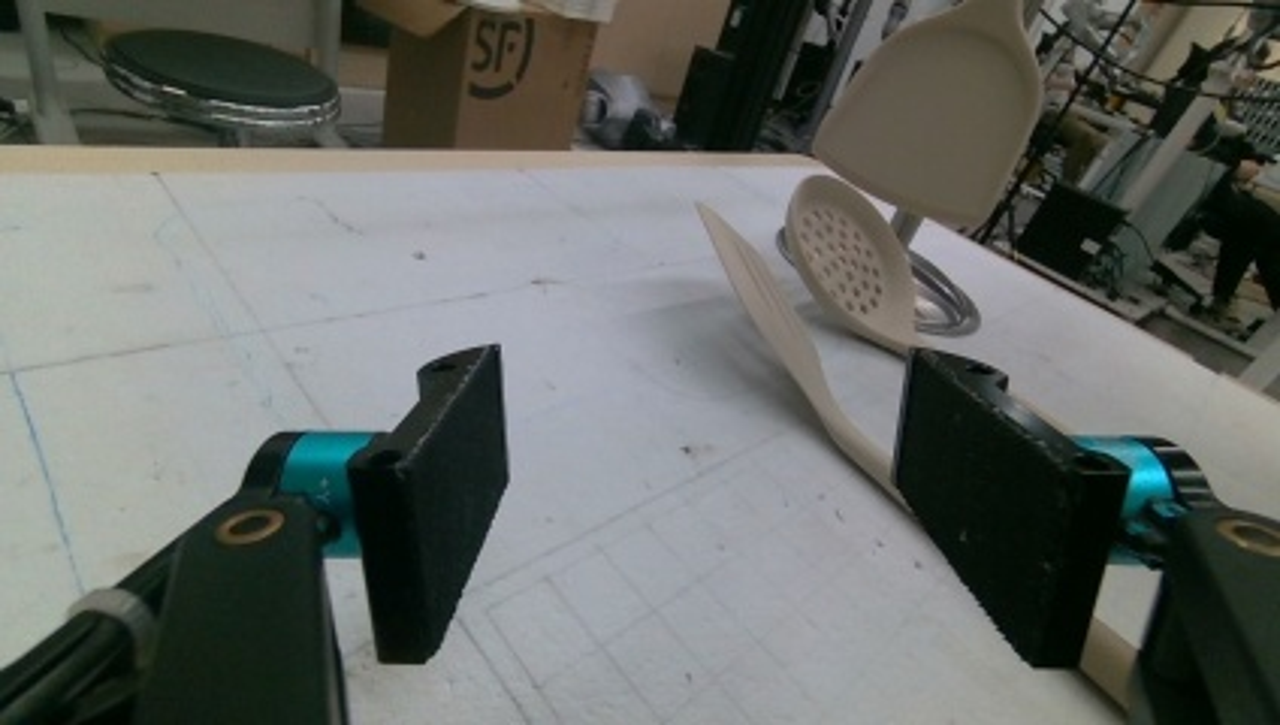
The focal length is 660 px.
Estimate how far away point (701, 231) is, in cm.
43.3
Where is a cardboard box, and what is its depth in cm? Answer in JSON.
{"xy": [487, 67], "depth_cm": 164.8}
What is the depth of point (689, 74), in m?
2.887
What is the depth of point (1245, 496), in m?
0.354
